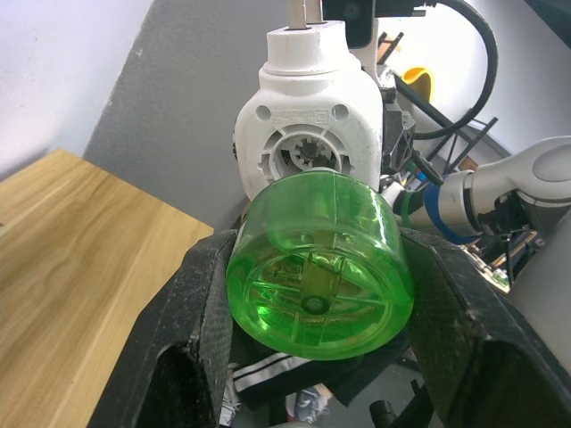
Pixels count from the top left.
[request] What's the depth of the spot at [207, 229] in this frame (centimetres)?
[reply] 60.8 cm
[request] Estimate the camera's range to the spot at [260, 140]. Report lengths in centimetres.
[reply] 12.6 cm
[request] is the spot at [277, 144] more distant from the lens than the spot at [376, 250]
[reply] Yes
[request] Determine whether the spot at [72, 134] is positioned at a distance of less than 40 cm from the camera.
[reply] No
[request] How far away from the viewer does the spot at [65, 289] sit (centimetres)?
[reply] 36.8 cm
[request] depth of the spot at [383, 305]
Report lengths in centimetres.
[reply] 8.2 cm
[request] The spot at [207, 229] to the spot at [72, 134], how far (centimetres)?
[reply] 32.1 cm
